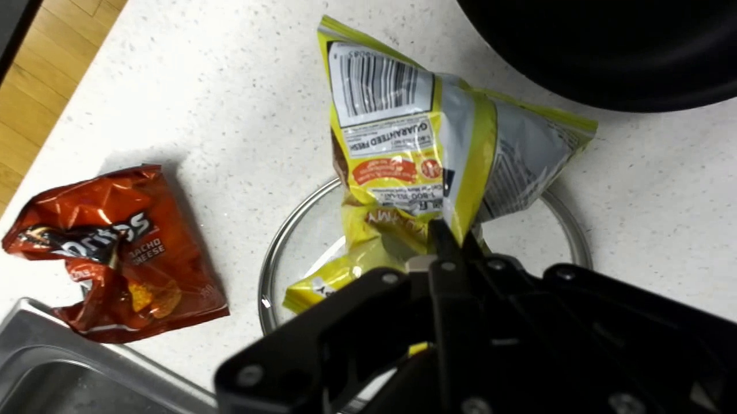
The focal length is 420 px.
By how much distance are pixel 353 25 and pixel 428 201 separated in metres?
0.166

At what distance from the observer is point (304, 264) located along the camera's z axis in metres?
0.350

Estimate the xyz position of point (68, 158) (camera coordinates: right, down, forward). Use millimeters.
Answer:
(-225, -32, 311)

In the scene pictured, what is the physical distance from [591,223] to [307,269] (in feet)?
0.767

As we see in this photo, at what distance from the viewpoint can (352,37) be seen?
0.557 feet

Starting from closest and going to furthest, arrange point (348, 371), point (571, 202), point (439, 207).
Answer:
point (348, 371), point (439, 207), point (571, 202)

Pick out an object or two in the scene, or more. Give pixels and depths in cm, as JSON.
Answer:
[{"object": "white speckled countertop", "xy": [242, 80], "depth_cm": 29.0}, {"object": "yellow-and-silver foil snack bag", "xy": [415, 149], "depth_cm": 15.9}]

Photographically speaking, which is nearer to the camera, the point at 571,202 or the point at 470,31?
the point at 470,31

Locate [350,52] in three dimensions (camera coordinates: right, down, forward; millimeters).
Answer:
(-9, -58, 161)

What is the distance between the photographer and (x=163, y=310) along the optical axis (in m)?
0.311

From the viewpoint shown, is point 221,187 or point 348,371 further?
point 221,187

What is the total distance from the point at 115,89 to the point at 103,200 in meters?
0.078

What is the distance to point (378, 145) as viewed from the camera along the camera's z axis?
0.163m

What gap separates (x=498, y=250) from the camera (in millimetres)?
346

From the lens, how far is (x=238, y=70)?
28.7 centimetres

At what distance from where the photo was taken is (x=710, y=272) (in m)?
0.359

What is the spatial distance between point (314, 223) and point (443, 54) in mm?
159

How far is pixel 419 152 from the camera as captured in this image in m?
0.159
